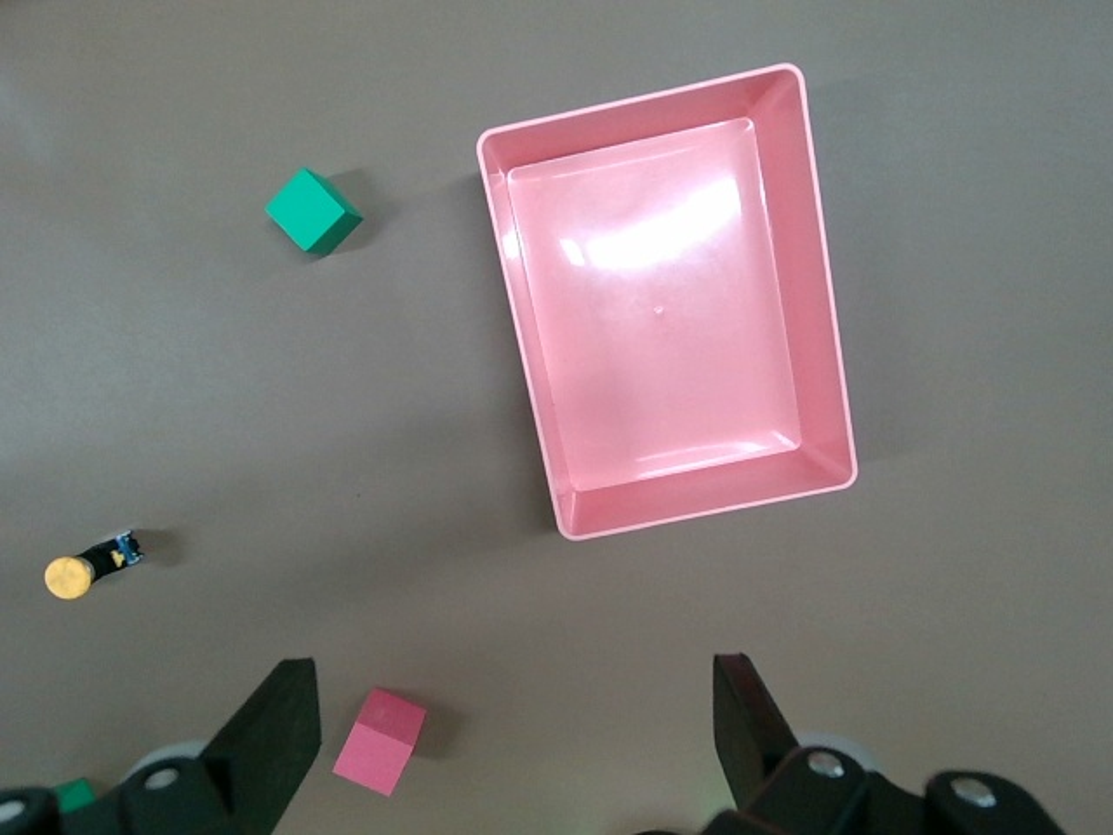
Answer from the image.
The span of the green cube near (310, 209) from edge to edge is 6.2cm.
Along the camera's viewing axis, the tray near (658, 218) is 59.4cm out.
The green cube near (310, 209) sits 55.2cm from the camera.
